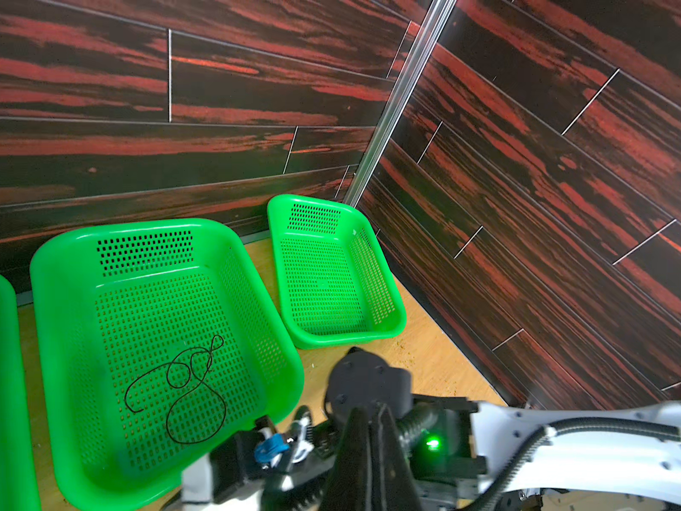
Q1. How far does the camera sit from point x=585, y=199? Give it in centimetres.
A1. 50.5 centimetres

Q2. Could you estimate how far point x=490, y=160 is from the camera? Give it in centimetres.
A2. 60.9 centimetres

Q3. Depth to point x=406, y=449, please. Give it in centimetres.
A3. 24.6 centimetres

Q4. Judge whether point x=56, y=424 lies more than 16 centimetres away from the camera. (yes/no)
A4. yes

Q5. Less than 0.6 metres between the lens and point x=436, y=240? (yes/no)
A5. no

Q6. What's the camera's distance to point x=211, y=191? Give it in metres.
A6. 0.572 metres

